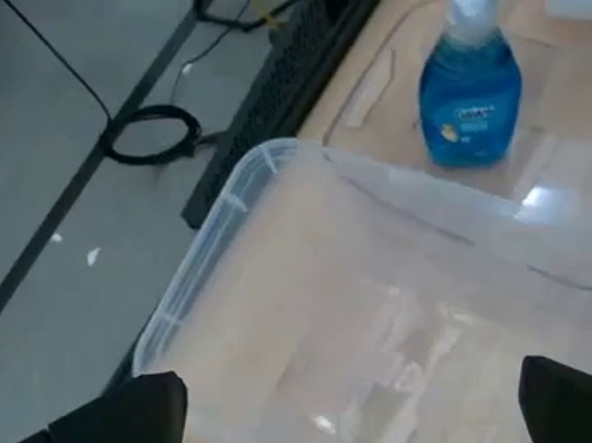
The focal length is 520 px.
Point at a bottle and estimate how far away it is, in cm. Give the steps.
Pixel: (468, 91)
Opposite edges: (420, 81), (520, 81)
Apparent span = 520 - 420 = 100 px
Physical span ~ 7.1 cm
Depth = focal length * physical span / apparent span = 520 * 7.1 / 100 = 36.9 cm
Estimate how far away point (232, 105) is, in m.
1.660
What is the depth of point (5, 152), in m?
1.931
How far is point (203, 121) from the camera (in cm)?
167.0
